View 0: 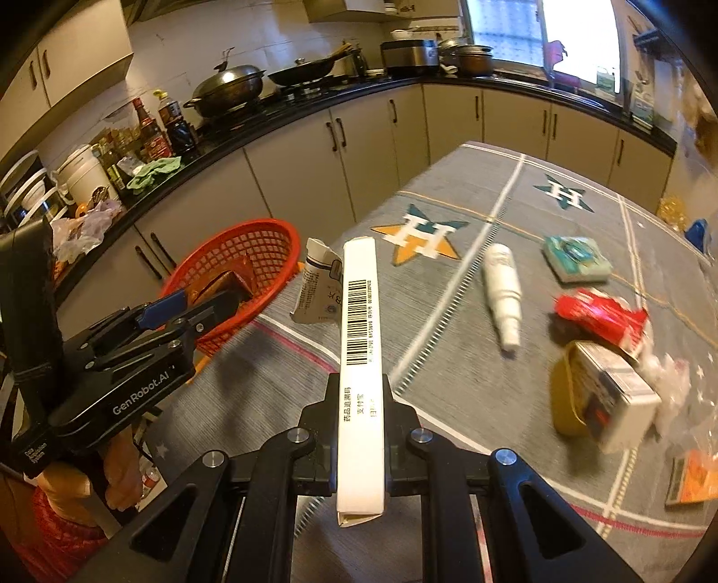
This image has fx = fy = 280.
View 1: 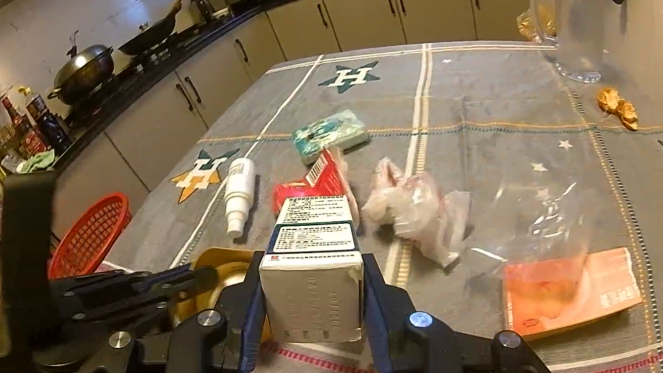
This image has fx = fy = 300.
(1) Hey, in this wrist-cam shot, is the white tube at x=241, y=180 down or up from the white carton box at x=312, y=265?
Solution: up
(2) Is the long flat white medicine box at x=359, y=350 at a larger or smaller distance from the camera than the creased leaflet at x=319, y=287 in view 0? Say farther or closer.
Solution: closer
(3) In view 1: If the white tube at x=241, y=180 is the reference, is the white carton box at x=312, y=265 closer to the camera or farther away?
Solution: closer
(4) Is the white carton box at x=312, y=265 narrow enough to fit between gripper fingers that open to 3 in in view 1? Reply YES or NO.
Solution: YES
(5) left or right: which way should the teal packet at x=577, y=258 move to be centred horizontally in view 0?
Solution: left
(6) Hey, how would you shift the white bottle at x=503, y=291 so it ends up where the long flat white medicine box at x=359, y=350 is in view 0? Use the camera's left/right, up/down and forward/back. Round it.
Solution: left 4 in; down 1 in; back 4 in
